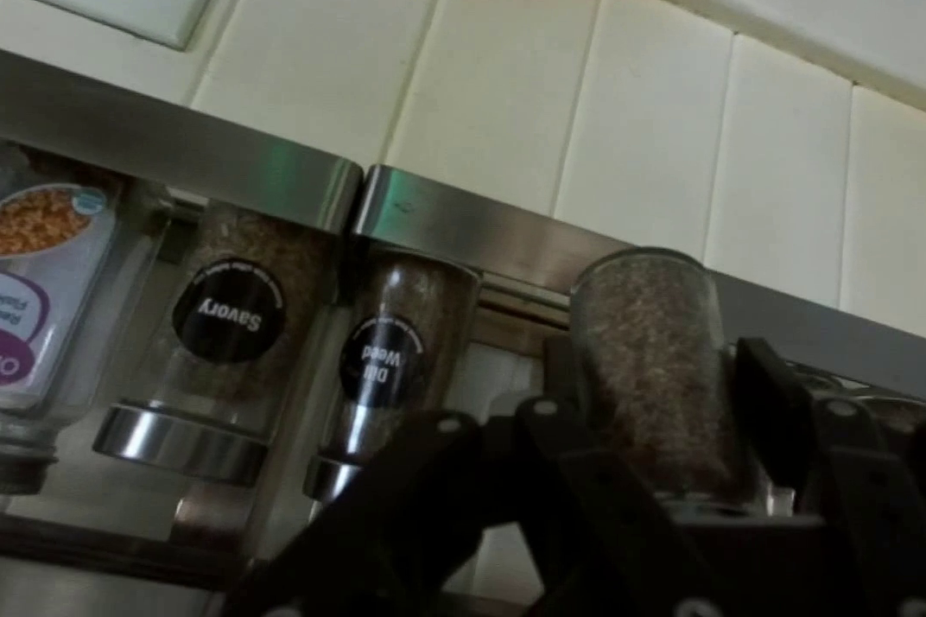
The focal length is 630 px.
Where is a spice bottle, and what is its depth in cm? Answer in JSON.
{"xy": [647, 366], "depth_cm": 15.2}
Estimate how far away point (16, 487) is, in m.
0.176
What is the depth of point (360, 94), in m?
0.296
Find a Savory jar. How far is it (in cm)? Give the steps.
Location: (236, 333)
Edge pixels: (172, 468), (268, 216)
Size in the image = √((268 − 172)² + (468 − 216)²) = 270 px
Physical size ≈ 7.6 cm
Depth = focal length × physical size / size in the image = 630 × 7.6 / 270 = 17.7 cm
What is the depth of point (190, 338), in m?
0.178
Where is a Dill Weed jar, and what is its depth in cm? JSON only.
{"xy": [393, 357], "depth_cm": 21.4}
